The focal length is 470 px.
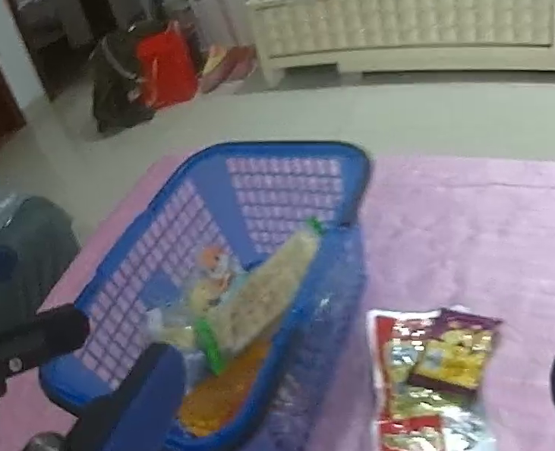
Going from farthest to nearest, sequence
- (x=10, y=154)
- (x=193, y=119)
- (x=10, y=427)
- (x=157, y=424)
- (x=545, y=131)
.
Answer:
1. (x=10, y=154)
2. (x=193, y=119)
3. (x=545, y=131)
4. (x=10, y=427)
5. (x=157, y=424)

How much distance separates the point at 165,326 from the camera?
1.143 ft

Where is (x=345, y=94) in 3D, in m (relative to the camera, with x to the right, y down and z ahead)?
(0.233, -0.464, 1.584)

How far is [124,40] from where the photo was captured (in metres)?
1.768

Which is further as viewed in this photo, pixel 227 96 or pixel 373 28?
pixel 227 96

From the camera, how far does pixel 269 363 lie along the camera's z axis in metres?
0.226

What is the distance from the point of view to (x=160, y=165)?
2.229 ft

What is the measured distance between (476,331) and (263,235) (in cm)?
22.0

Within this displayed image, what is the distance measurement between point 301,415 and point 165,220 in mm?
191

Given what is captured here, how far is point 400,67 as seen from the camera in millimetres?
1540

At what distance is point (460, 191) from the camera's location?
454mm

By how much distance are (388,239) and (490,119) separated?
1014mm

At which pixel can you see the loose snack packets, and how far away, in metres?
(429, 389), 0.304 metres

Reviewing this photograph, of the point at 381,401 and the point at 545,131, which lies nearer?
the point at 381,401

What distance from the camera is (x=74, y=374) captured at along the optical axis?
0.291m

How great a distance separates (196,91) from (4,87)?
1.365 metres

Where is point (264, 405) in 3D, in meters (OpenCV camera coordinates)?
(-0.009, 0.087, 0.214)

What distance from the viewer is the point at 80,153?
190.2 cm
